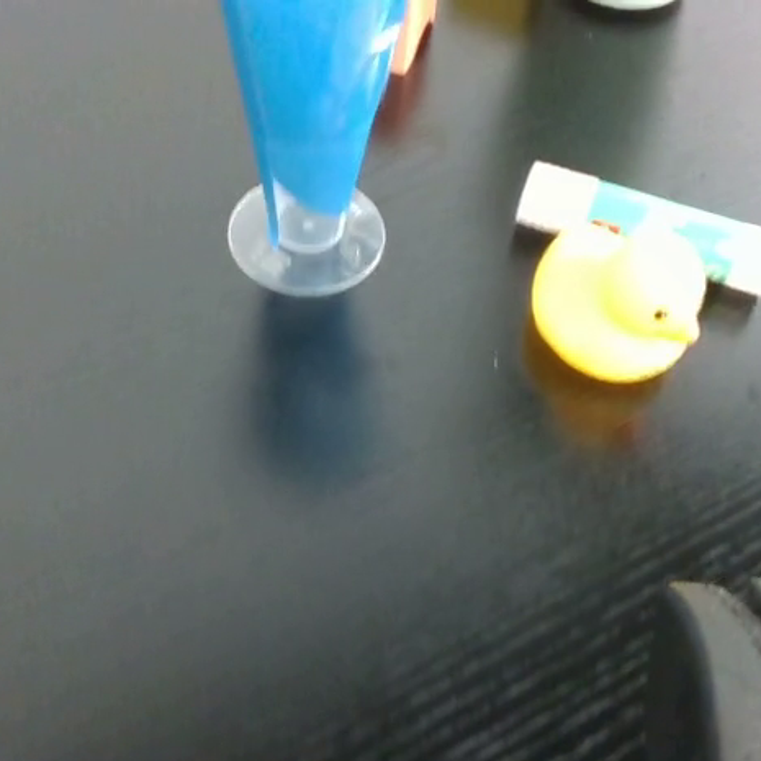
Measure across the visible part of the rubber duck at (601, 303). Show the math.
True size ~ 5.0 cm
Endpoints: (532, 301), (699, 306)
Size in pixels = sqrt((699 - 532)**2 + (306 - 301)**2) = 167 px
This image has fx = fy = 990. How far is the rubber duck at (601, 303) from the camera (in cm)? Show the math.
Depth = focal length * true size / size in pixels = 990 * 5.0 / 167 = 29.6 cm
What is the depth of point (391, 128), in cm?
37.5
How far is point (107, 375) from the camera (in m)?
0.300
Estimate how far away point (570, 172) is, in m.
0.335
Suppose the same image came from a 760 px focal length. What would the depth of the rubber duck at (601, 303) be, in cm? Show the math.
Depth = focal length * true size / size in pixels = 760 * 5.0 / 167 = 22.8 cm
